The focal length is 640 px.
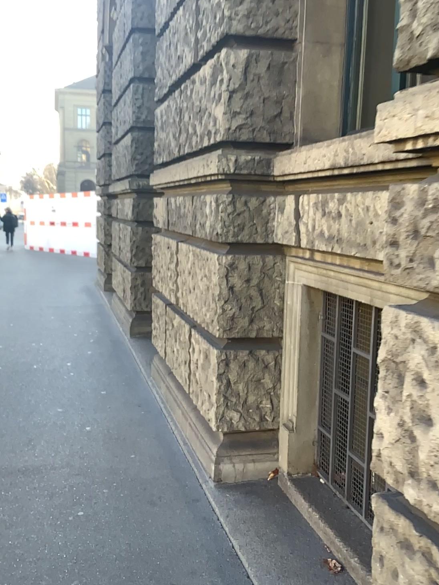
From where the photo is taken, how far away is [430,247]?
1.47 meters

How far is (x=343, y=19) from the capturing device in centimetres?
320

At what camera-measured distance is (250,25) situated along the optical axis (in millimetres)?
3257

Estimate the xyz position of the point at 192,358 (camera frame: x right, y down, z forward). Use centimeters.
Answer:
(-16, 40, 391)

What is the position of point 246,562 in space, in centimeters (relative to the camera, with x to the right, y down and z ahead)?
(11, 114, 271)

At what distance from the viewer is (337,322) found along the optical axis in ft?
10.1

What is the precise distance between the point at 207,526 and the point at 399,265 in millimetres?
1909

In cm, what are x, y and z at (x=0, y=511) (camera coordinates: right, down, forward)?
(-109, 109, 316)

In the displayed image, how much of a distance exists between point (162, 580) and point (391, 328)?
5.24 feet

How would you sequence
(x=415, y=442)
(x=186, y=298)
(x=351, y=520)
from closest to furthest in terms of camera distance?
(x=415, y=442)
(x=351, y=520)
(x=186, y=298)

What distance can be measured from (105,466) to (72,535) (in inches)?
31.6

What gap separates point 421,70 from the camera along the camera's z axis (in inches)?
59.3

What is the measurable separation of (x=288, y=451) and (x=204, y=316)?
2.94ft

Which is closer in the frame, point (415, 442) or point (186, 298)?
point (415, 442)

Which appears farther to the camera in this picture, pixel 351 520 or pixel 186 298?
pixel 186 298

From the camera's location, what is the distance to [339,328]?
308 cm

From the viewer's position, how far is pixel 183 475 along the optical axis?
3.62m

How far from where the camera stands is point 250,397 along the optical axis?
343 cm

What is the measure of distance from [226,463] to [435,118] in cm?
253

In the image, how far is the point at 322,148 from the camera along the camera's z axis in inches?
104

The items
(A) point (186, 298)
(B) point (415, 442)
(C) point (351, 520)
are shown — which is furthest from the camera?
(A) point (186, 298)

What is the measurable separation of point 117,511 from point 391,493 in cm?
189
